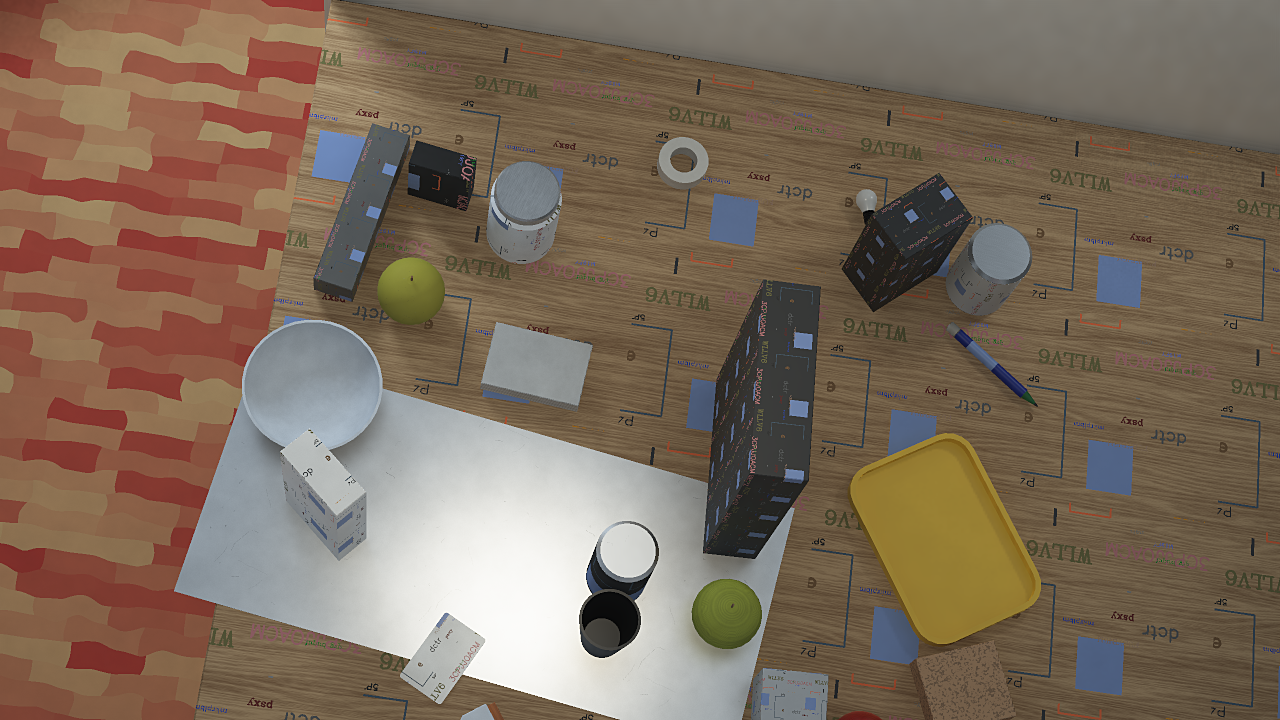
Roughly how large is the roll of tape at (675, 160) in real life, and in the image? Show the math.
True span ~ 5.7 cm
Edges: (659, 155), (705, 170)
Span in the image = sqrt((705 - 659)**2 + (170 - 155)**2) = 48 px
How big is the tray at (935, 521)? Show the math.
True span ~ 21.8 cm
Edges: (900, 451), (988, 626)
Span in the image = sqrt((988 - 900)**2 + (626 - 451)**2) = 196 px
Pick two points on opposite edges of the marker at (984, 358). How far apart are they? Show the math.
True span ~ 13.8 cm
Edges: (948, 325), (1037, 406)
Span in the image = sqrt((1037 - 948)**2 + (406 - 325)**2) = 120 px
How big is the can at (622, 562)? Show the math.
True span ~ 7.3 cm
Edges: (613, 588), (638, 523)
Span in the image = sqrt((638 - 613)**2 + (588 - 523)**2) = 70 px
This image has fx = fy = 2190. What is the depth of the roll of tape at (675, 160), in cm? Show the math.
Distance = focal length * true span / span in the image = 2190 * 5.7 / 48 = 260.1 cm
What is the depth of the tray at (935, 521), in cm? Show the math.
Distance = focal length * true span / span in the image = 2190 * 21.8 / 196 = 243.6 cm
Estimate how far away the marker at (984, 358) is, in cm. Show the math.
Distance = focal length * true span / span in the image = 2190 * 13.8 / 120 = 251.8 cm
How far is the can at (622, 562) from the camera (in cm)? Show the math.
Distance = focal length * true span / span in the image = 2190 * 7.3 / 70 = 228.4 cm
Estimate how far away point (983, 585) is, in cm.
244.1
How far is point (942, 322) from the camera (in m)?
2.54
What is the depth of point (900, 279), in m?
2.46
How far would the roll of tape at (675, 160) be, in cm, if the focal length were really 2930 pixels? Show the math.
Distance = focal length * true span / span in the image = 2930 * 5.7 / 48 = 347.9 cm
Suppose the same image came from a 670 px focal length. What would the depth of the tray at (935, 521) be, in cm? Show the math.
Distance = focal length * true span / span in the image = 670 * 21.8 / 196 = 74.5 cm
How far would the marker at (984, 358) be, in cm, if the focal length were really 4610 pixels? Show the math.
Distance = focal length * true span / span in the image = 4610 * 13.8 / 120 = 530.1 cm
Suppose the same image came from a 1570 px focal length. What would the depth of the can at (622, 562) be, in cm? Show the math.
Distance = focal length * true span / span in the image = 1570 * 7.3 / 70 = 163.7 cm
